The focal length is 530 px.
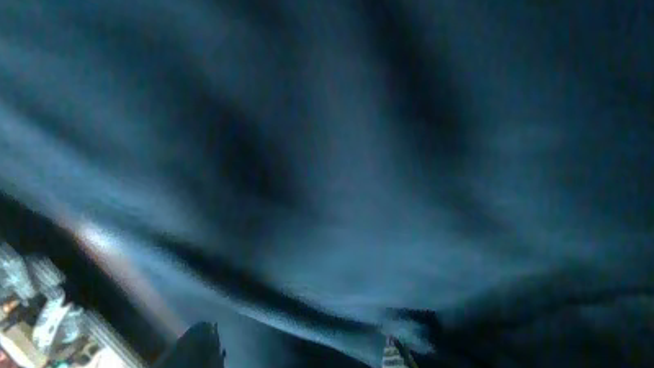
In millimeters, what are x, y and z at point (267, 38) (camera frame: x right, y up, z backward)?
(-10, 25, -88)

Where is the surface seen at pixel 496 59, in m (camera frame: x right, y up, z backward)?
(0.021, 0.015, -0.065)

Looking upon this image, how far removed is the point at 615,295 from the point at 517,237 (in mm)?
14

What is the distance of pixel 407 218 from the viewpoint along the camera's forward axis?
92 mm

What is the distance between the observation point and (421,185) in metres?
0.085

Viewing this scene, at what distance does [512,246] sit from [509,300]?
0.011 m

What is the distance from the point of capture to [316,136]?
9.4 centimetres

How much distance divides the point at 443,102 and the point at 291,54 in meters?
0.028

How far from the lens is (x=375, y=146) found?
3.40 inches

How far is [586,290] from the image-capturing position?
0.077 meters

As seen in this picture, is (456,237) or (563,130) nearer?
(563,130)

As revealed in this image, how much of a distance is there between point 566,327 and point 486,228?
0.063ft

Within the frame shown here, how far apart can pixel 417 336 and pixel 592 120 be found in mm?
59

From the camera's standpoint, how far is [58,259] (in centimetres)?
27.4

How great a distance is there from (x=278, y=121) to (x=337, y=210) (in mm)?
20

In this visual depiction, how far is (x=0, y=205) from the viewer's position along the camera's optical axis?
0.280 metres

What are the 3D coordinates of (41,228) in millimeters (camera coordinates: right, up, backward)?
(-153, -24, -279)

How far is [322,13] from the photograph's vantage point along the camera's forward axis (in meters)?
0.078

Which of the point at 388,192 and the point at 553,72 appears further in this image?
the point at 388,192

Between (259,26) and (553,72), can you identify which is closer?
(553,72)

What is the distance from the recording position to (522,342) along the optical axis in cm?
9.0
